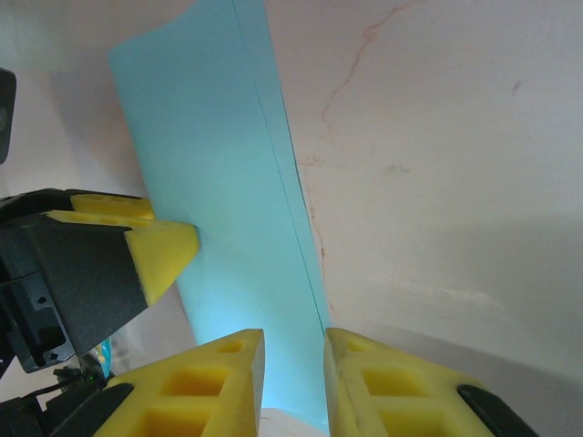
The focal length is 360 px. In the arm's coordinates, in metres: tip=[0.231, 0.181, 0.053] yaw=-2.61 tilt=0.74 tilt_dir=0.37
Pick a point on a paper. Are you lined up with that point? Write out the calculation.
Paper: at (197, 81)
Spot straight below the gripper: (378, 284)
Offset right in the image ~ -0.097 m
Offset up in the image ~ 0.066 m
Image right, in the arm's axes = (cos(yaw), sin(yaw)) = (cos(-2.61), sin(-2.61)) = (-0.862, -0.507)
Image up, in the arm's axes = (-sin(yaw), cos(yaw)) = (0.507, -0.862)
Move = offset right * image right + offset up * image up = -0.097 * (-0.862, -0.507) + 0.066 * (0.507, -0.862) = (0.117, -0.008) m
Goal = tip + move = (0.231, 0.181) + (0.117, -0.008) = (0.348, 0.173) m
Length of the move = sqrt(0.117**2 + (-0.008)**2) = 0.117 m
Lined up (within 0.02 m)? 0.117 >= 0.02, so no
